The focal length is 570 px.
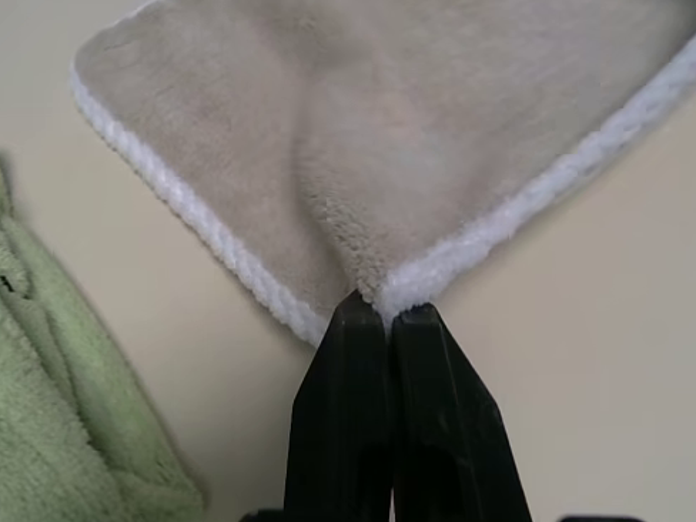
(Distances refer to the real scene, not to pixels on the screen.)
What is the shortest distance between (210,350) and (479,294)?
3.40 inches

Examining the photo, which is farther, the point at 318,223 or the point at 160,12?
the point at 160,12

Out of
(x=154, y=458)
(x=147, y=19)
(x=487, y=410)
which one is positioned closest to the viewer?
(x=487, y=410)

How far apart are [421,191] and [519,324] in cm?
5.2

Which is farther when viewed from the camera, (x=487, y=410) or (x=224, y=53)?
(x=224, y=53)

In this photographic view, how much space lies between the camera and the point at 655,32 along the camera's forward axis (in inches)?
7.41

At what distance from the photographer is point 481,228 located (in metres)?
0.147

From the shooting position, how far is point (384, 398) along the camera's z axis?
84 millimetres

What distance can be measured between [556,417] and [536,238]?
0.190 feet

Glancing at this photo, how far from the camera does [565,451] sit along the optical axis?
156 millimetres

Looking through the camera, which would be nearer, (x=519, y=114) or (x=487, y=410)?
(x=487, y=410)

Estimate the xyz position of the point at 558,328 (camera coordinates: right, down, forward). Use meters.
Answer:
(0.063, 0.021, 0.173)

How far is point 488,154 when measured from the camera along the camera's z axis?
16.7 cm

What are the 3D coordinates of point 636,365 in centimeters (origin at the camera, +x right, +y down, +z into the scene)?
(8.3, 3.0, 16.6)

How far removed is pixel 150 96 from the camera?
200mm

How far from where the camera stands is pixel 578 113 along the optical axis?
0.173 m

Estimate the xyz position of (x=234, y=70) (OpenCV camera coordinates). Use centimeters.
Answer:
(-4.1, -6.8, 19.9)

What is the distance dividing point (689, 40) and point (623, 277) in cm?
8.1

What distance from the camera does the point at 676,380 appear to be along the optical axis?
0.537 ft

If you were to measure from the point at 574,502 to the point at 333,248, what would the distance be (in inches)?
3.60

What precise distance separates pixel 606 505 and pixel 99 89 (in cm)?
21.7

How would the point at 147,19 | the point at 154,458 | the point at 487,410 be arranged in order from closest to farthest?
the point at 487,410, the point at 154,458, the point at 147,19

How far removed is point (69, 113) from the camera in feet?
0.745
